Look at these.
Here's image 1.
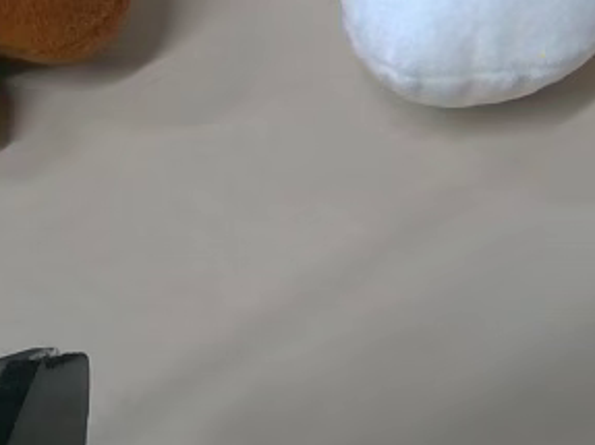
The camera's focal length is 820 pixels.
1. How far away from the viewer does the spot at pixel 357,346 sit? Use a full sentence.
The camera depth at the spot at pixel 357,346 is 15.6 cm.
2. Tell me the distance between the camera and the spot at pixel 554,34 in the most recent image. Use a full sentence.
The spot at pixel 554,34 in the most recent image appears at a camera distance of 15.7 cm.
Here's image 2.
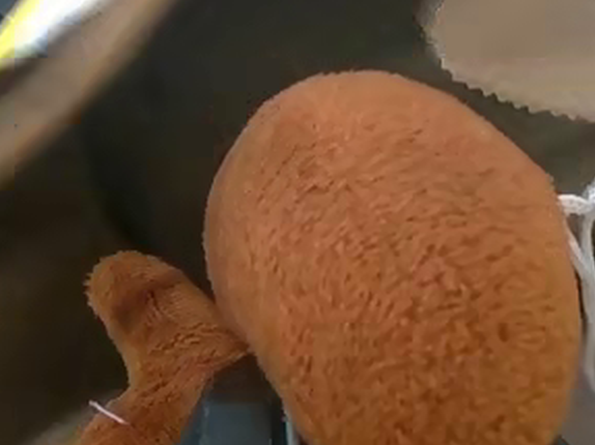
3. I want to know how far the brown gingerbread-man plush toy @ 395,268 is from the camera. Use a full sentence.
From the lens, the brown gingerbread-man plush toy @ 395,268 is about 6.4 cm away.
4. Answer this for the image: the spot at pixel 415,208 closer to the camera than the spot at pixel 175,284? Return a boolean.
true
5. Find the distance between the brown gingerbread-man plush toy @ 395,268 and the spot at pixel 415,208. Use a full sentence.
The estimated distance from the spot at pixel 415,208 to the brown gingerbread-man plush toy @ 395,268 is 0.6 cm.
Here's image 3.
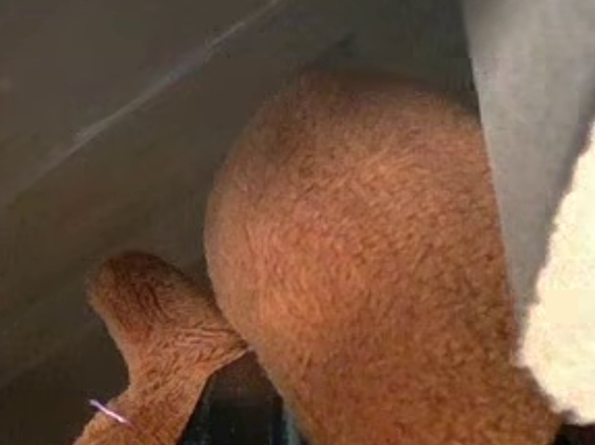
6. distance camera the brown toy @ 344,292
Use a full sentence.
The distance from the camera to the brown toy @ 344,292 comes out to 6.8 cm.
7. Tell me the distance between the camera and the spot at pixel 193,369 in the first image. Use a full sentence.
The camera depth at the spot at pixel 193,369 in the first image is 15.8 cm.
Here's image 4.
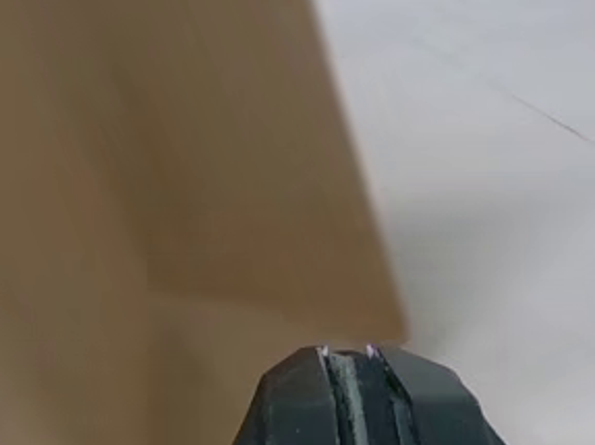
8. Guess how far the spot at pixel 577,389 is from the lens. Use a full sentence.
The distance from the camera to the spot at pixel 577,389 comes out to 21.2 cm.
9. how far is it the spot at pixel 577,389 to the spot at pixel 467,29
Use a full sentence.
The distance separating the spot at pixel 577,389 and the spot at pixel 467,29 is roughly 23.1 cm.
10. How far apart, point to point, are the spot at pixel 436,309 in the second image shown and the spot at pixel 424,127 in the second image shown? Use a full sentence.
The real-world distance between the spot at pixel 436,309 in the second image shown and the spot at pixel 424,127 in the second image shown is approximately 2.1 cm.
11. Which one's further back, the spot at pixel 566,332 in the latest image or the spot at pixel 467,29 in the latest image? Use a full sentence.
Between the spot at pixel 566,332 in the latest image and the spot at pixel 467,29 in the latest image, the more distant from the lens is the spot at pixel 467,29 in the latest image.
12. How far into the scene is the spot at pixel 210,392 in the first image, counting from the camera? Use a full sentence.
Measured from the camera, the spot at pixel 210,392 in the first image is 15.5 cm away.
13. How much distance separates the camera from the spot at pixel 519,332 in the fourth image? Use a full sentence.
The spot at pixel 519,332 in the fourth image is at a depth of 23.3 cm.
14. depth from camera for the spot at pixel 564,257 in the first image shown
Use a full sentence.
The spot at pixel 564,257 in the first image shown appears at a camera distance of 16.2 cm.
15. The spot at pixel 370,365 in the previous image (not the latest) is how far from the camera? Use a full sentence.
The distance between the lens and the spot at pixel 370,365 in the previous image (not the latest) is 6.5 cm.
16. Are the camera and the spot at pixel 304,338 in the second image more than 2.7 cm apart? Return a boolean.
true
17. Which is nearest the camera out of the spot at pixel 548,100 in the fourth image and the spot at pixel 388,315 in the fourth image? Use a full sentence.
Of the spot at pixel 548,100 in the fourth image and the spot at pixel 388,315 in the fourth image, the lower depth value goes to the spot at pixel 388,315 in the fourth image.
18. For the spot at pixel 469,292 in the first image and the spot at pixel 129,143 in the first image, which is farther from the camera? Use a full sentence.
Of the spot at pixel 469,292 in the first image and the spot at pixel 129,143 in the first image, the one with the larger depth is the spot at pixel 129,143 in the first image.
